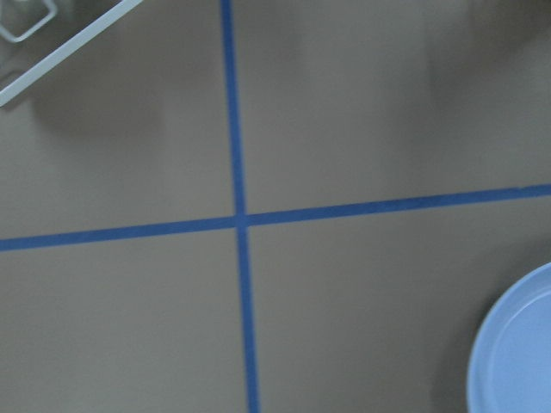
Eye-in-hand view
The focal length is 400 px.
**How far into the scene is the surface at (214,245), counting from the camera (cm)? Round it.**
Roughly 33 centimetres from the viewpoint.

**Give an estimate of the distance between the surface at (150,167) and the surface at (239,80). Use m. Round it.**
roughly 0.11 metres

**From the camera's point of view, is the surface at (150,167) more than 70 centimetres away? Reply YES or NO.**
NO

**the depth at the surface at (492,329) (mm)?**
The camera is 317 millimetres from the surface at (492,329).

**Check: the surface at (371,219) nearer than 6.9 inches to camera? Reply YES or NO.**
NO

